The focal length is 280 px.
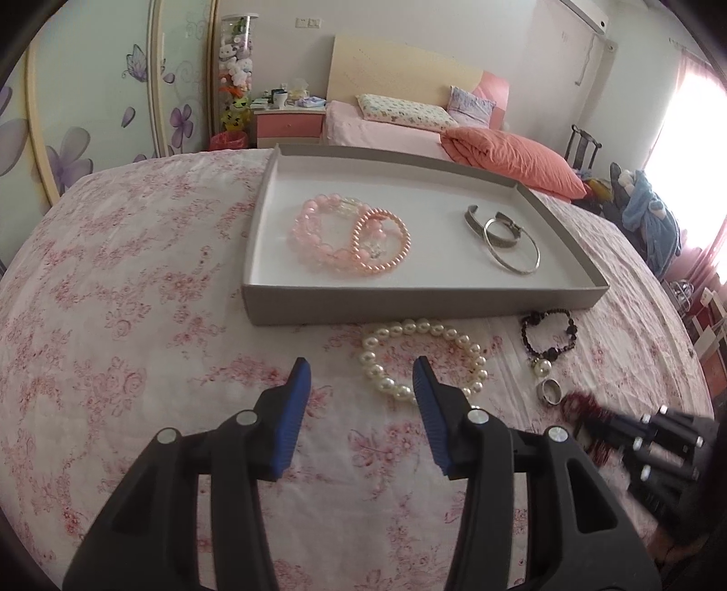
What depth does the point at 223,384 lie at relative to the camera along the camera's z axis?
0.129m

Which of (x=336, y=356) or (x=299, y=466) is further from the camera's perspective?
(x=336, y=356)

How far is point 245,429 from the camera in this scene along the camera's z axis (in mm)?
69

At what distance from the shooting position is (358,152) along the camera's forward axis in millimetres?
281

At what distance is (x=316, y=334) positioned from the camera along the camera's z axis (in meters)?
0.161

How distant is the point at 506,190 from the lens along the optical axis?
13.13 inches

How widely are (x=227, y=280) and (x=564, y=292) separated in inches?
10.00

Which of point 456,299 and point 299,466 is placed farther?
point 456,299

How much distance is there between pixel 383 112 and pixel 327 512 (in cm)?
180.5

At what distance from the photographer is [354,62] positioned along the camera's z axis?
1.440 meters

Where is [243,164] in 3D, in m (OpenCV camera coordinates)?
(-0.142, -0.158, 0.287)

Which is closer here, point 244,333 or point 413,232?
point 244,333

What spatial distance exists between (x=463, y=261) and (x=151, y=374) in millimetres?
244

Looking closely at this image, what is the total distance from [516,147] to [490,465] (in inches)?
54.52

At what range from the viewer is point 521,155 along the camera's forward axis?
0.996m

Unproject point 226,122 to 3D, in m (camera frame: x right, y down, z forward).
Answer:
(-0.948, -1.221, 1.503)

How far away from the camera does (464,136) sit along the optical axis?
45.91 inches
